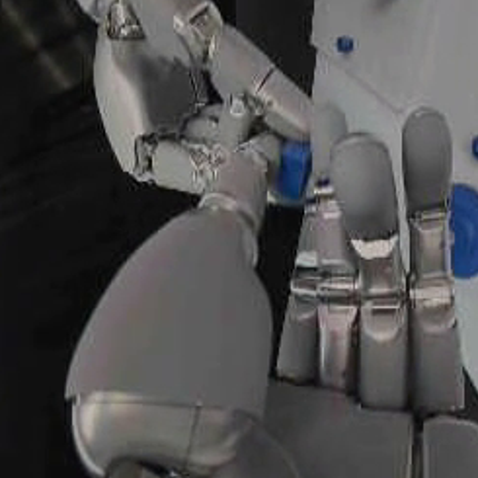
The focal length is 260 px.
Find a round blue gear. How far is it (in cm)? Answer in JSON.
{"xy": [473, 229], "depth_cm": 15.2}
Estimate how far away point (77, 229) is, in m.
0.785
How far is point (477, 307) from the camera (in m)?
0.172
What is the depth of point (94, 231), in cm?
77.9
